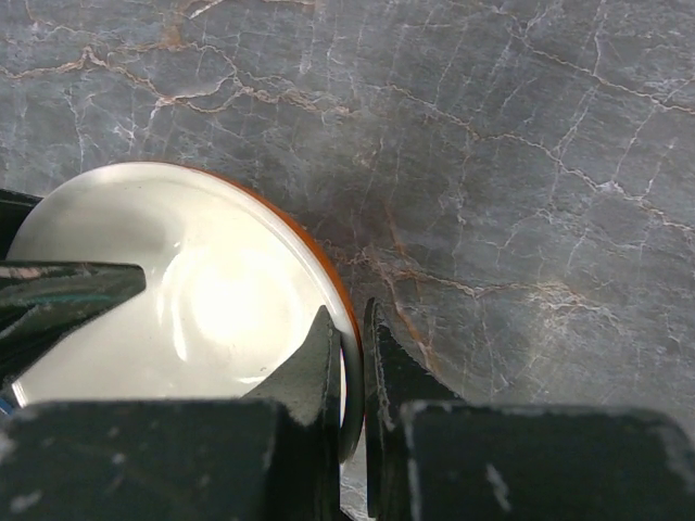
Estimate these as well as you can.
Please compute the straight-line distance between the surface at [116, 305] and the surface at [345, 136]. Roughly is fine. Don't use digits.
One hundred four millimetres

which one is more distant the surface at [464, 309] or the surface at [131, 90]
The surface at [131, 90]

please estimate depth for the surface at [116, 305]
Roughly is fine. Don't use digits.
One hundred sixty-one millimetres

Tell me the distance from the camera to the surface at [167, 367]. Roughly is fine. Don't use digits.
One hundred seventy-nine millimetres

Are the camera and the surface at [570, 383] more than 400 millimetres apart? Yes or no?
No

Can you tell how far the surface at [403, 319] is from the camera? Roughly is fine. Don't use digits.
One hundred eighty-one millimetres

